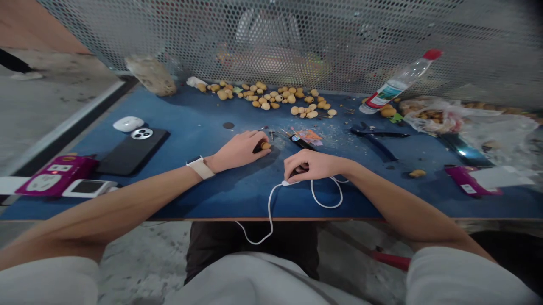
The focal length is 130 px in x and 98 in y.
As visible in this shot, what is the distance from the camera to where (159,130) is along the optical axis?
1.158 ft

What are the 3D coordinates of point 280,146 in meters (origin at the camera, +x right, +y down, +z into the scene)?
(0.030, -0.028, 0.362)

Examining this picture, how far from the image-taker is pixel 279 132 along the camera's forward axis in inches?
15.28

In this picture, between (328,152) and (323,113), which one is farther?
(323,113)

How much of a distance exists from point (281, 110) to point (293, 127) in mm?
110

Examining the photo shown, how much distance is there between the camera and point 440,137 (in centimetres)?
45.8

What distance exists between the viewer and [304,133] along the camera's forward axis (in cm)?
39.6

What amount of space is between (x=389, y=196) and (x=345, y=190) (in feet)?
0.26

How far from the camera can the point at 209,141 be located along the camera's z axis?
1.145ft

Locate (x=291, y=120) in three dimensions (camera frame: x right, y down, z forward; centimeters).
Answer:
(7.4, -14.3, 42.7)

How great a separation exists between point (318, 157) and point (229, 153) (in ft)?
0.61

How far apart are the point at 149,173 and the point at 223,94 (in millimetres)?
373

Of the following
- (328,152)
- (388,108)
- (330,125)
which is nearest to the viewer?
(328,152)

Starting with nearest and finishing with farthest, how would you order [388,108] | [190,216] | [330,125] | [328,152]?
[190,216], [328,152], [330,125], [388,108]

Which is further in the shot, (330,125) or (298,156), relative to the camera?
(330,125)

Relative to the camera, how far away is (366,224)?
1001 mm

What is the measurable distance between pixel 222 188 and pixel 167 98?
17.42 inches

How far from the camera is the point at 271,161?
332mm

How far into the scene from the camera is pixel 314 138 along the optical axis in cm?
39.2

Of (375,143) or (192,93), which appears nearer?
(375,143)

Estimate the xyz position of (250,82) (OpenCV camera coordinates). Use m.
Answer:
(-0.069, -0.357, 0.494)

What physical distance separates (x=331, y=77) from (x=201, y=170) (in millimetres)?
636

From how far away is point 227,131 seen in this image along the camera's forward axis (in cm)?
37.5
